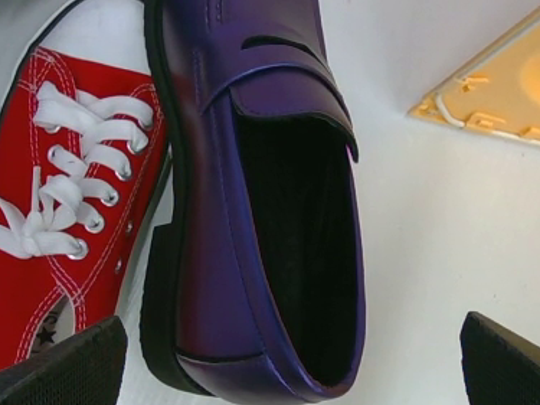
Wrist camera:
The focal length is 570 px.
Query: Is a leftward move in the image the correct choice for getting from the dark purple loafer located at column 252, row 322 to the red sneaker located at column 79, row 153?
(a) yes
(b) no
Result: (a) yes
Query: Should a planner that only sees the left half of the picture be able to grasp the red sneaker located at column 79, row 153?
(a) no
(b) yes
Result: (b) yes
Query: If the picture loses rows of pixels from its top, does the dark purple loafer located at column 252, row 322 outlast the red sneaker located at column 79, row 153?
(a) no
(b) yes
Result: (b) yes
